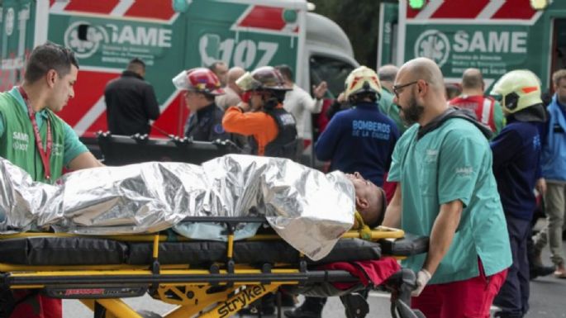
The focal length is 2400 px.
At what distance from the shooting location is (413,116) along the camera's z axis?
1090 cm

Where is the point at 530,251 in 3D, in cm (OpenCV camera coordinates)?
(207, 78, 2008)

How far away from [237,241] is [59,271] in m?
0.93

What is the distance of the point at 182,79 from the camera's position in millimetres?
19422

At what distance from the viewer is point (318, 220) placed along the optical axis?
371 inches

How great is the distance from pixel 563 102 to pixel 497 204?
1038cm

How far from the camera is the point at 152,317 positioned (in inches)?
403

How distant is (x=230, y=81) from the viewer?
78.9 feet

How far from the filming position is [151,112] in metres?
24.2

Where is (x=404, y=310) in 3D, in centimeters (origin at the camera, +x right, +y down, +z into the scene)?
(50, 63, 991)

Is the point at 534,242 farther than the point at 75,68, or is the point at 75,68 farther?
the point at 534,242

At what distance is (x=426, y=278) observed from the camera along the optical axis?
10289 mm

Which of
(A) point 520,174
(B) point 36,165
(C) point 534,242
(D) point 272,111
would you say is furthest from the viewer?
(C) point 534,242

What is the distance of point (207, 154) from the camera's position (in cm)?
1730

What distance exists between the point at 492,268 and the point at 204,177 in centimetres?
162

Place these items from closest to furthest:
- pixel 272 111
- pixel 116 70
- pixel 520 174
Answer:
pixel 520 174
pixel 272 111
pixel 116 70

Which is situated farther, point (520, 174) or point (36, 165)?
point (520, 174)

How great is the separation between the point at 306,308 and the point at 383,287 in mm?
6665

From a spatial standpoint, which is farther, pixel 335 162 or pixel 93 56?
pixel 93 56

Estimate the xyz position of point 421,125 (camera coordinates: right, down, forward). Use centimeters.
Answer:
(63, -15, 1090)

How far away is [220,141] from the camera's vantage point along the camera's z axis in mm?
17344

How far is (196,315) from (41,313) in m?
0.66

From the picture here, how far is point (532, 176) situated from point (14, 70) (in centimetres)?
1111
